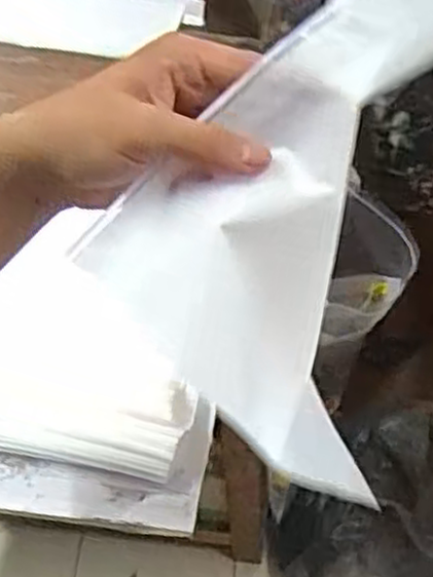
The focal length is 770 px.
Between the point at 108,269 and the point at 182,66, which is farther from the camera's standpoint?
the point at 108,269

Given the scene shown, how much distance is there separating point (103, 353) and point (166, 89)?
14.16 inches

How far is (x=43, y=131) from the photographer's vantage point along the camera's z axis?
38.2 cm

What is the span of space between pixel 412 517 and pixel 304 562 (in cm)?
24.8

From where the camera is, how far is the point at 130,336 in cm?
67.9

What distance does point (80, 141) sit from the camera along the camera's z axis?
37.5cm

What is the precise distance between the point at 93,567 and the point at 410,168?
0.92 meters

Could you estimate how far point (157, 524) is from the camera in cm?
66.3

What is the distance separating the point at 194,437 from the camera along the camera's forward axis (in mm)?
698

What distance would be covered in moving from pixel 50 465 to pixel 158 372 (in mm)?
126

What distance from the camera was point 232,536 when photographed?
4.345 feet

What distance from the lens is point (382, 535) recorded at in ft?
4.43

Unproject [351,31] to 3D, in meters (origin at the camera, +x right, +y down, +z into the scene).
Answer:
(0.064, -0.119, 0.368)

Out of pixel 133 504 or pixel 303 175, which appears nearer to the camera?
pixel 303 175

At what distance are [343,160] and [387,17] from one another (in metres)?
0.07

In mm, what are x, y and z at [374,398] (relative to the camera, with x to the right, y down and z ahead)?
(317, 222, 1498)

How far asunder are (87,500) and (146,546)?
0.82 m

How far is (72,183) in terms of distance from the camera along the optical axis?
39.3cm

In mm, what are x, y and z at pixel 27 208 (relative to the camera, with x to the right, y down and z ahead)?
(-94, -38, 412)

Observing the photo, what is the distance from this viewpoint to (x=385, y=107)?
4.147 ft

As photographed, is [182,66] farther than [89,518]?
No
